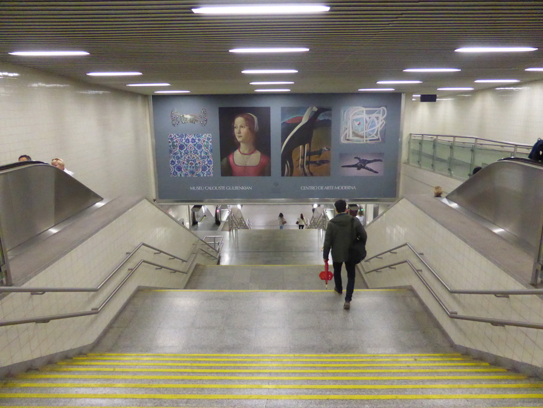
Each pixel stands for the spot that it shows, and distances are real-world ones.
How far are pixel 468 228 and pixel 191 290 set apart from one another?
12.6ft

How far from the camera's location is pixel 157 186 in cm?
1358

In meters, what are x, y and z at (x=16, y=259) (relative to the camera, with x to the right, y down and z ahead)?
(-2.40, 0.52, 3.59)

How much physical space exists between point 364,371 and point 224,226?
16.2 metres

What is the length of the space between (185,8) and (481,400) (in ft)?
12.2

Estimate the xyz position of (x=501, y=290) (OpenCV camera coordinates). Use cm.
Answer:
(186, 70, 309)

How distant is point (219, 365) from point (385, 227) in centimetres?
502

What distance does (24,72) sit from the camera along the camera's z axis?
6.57 m

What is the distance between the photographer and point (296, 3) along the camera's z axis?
3.22m

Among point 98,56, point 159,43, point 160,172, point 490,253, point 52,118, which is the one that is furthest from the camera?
point 160,172

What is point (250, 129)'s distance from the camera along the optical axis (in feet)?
42.3

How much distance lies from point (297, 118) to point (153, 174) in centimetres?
539

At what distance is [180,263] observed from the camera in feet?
26.9

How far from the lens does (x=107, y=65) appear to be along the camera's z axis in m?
6.34

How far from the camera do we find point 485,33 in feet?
14.0

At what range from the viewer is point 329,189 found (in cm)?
1325

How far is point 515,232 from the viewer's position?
13.7 ft

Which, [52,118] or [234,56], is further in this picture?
[52,118]

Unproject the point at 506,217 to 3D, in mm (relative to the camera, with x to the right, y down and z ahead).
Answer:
(2695, 155, 4395)

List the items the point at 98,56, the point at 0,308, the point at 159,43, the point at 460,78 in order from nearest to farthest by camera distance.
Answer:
the point at 0,308, the point at 159,43, the point at 98,56, the point at 460,78

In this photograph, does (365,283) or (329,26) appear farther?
(365,283)

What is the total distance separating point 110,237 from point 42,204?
855 millimetres

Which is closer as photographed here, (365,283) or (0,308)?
(0,308)
